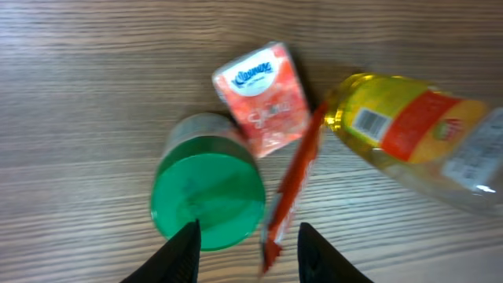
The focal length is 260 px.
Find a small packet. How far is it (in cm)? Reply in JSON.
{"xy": [255, 81], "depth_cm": 18.0}
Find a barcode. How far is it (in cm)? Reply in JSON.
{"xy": [371, 123], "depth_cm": 16.9}
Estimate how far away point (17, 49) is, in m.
0.17
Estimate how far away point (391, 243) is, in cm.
30.1
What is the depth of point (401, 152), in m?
0.14
